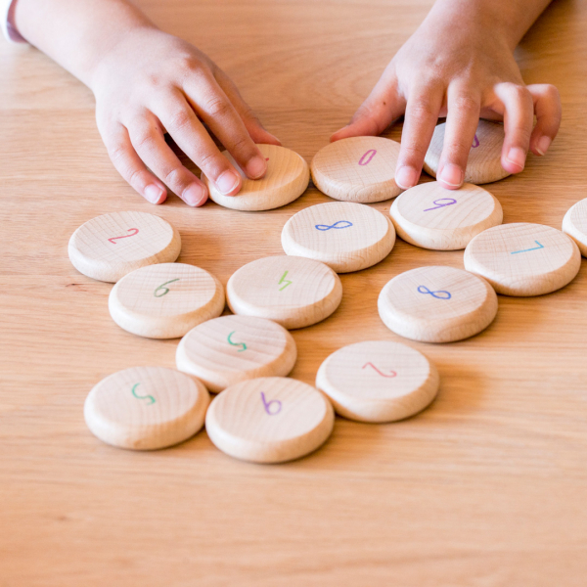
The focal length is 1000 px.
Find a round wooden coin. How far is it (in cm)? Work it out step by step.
Pixel: (269, 420)
Edges: (205, 423), (334, 417)
Size in pixels = √((334 − 205)² + (423 − 417)²) = 129 px
True size ≈ 5.0 cm
Depth = focal length × true size / size in pixels = 1000 × 5.0 / 129 = 38.8 cm
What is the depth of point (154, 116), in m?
0.53
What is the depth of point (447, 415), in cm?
40.0
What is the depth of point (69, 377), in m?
0.42
